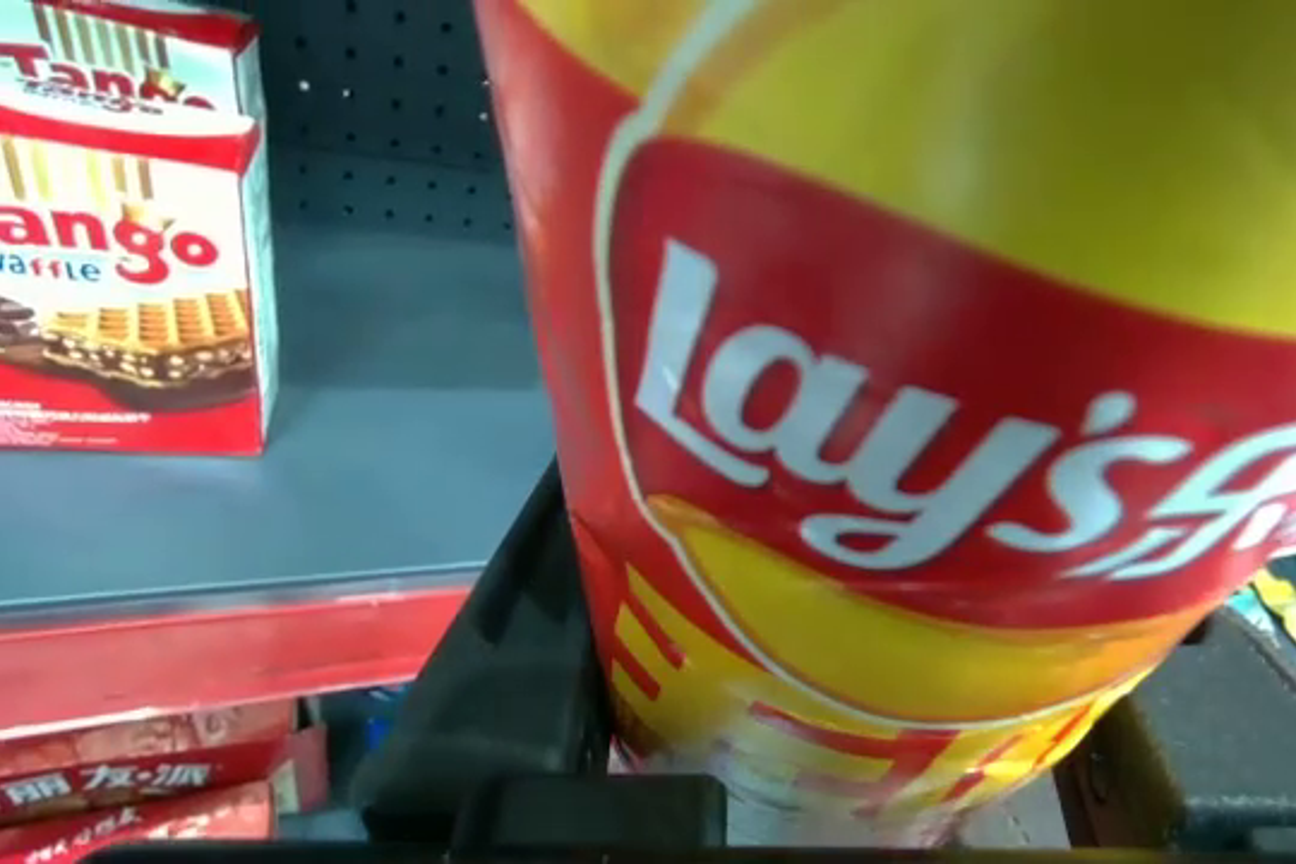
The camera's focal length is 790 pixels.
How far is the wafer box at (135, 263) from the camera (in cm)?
30.7
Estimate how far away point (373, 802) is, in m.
0.070
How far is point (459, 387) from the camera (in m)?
0.409
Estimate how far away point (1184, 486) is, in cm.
4.8
